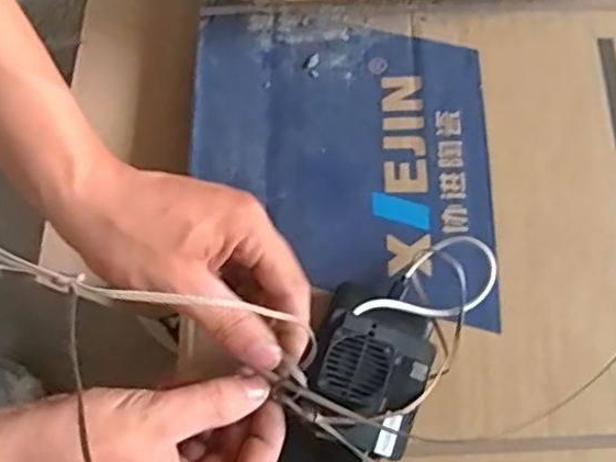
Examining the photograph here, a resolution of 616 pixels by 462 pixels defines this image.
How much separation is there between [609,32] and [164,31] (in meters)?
0.395

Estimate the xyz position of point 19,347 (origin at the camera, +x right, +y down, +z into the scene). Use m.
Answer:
(-0.261, 0.106, 0.609)

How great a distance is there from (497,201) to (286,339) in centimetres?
21.8

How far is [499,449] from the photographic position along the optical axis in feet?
1.477

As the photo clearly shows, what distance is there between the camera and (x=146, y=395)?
363 millimetres

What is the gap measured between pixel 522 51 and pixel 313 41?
0.175 meters

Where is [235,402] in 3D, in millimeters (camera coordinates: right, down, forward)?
(-42, 99, 380)

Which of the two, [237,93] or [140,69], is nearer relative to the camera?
[237,93]

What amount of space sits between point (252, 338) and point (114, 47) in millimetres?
347

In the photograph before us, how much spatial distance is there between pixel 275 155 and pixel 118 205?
19.4 cm

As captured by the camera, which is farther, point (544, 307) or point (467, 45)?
point (467, 45)

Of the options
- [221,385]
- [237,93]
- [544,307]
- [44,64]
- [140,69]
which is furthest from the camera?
[140,69]

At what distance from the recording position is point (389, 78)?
0.536 meters

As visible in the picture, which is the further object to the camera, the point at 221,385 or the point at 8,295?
the point at 8,295

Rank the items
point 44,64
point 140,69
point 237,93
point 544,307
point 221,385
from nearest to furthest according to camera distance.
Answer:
point 44,64 → point 221,385 → point 544,307 → point 237,93 → point 140,69

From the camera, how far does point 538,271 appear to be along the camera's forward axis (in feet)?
1.599

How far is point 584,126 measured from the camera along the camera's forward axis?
1.678ft

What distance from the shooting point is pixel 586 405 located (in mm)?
457

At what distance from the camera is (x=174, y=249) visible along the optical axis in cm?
35.0

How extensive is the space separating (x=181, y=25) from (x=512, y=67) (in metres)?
0.301

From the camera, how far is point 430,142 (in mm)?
513

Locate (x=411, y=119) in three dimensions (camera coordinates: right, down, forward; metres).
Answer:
(0.083, -0.089, 0.521)

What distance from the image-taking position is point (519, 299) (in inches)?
19.08
